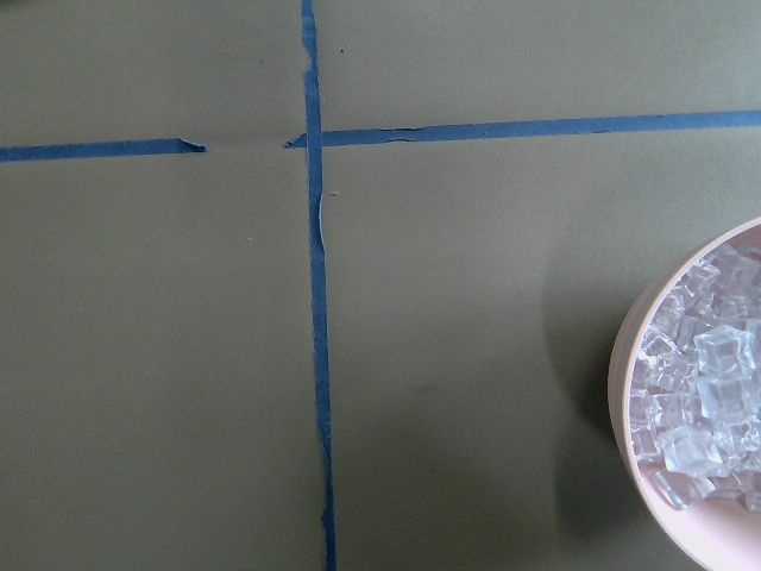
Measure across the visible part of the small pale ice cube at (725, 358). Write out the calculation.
True size ≈ 3.0 cm
Edges: (722, 326), (727, 377)
Apparent size = √((727 − 722)² + (377 − 326)²) = 51 px
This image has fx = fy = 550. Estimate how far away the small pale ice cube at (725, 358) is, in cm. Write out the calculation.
Depth = focal length × true size / apparent size = 550 × 3.0 / 51 = 32.4 cm
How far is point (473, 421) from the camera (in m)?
0.38
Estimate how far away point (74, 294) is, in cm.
37.8
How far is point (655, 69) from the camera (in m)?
0.36
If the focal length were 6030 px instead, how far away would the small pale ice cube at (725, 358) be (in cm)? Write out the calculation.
Depth = focal length × true size / apparent size = 6030 × 3.0 / 51 = 354.7 cm
